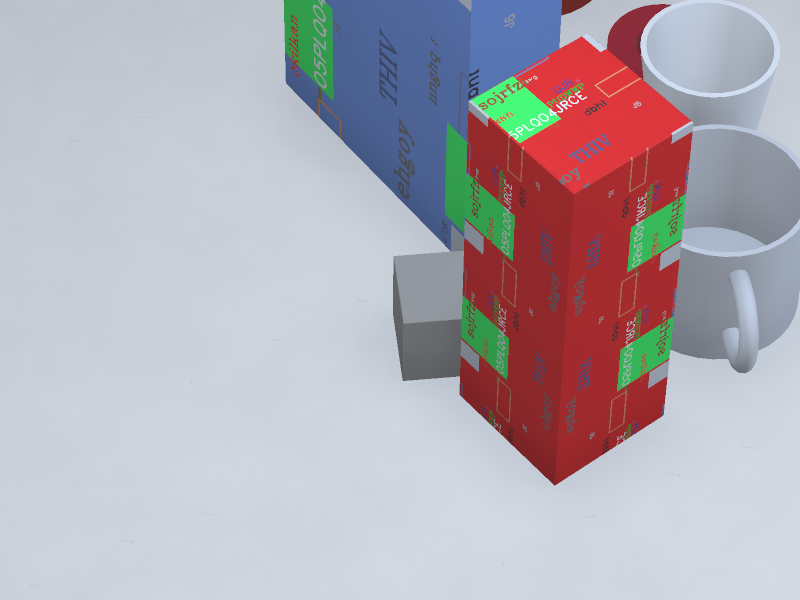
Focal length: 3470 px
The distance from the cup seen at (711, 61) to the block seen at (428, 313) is 0.23 m.
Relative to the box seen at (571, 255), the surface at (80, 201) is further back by 0.25 m.
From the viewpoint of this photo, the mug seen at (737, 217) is 1.81 m away.
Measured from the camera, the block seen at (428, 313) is 1.72 m away.
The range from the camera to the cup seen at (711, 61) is 1.84 m.
